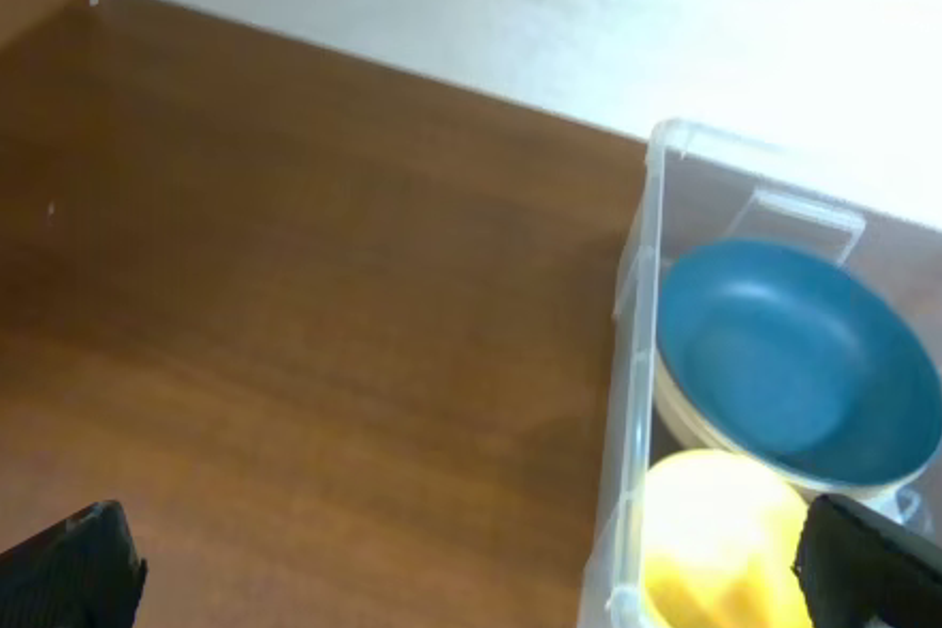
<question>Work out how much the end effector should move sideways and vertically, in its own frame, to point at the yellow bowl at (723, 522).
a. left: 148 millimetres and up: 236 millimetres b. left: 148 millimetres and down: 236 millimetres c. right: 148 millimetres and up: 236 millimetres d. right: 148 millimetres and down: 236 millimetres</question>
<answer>d</answer>
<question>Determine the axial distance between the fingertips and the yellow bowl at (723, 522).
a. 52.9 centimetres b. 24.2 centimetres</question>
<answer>b</answer>
